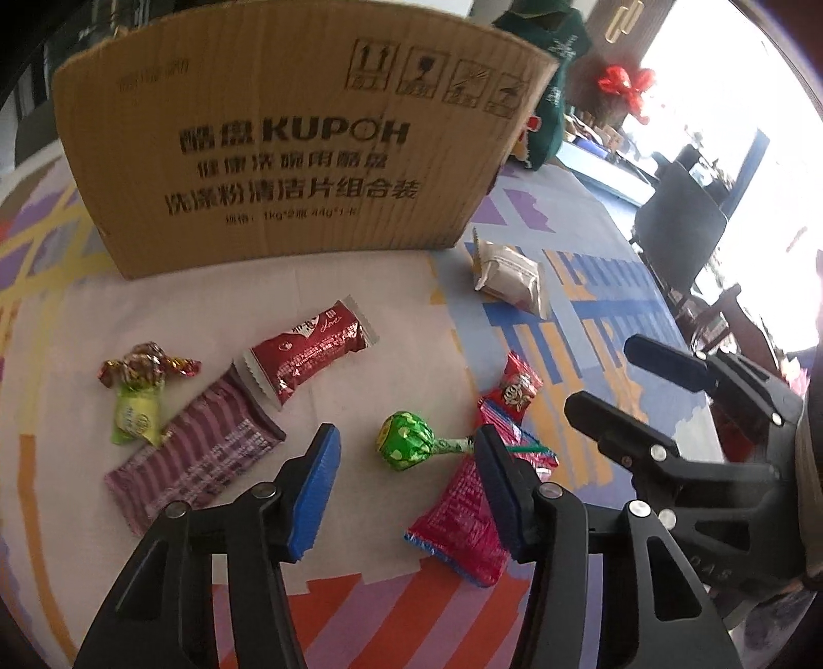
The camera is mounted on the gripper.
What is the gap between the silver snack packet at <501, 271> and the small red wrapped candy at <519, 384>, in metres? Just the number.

0.03

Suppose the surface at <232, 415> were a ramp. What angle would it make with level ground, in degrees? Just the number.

6

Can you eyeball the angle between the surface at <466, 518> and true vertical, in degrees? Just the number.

85

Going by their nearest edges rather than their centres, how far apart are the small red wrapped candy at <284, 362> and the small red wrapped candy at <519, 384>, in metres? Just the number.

0.06

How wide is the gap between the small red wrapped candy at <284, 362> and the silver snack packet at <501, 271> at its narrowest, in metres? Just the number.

0.07

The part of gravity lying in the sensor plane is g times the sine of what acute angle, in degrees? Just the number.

34

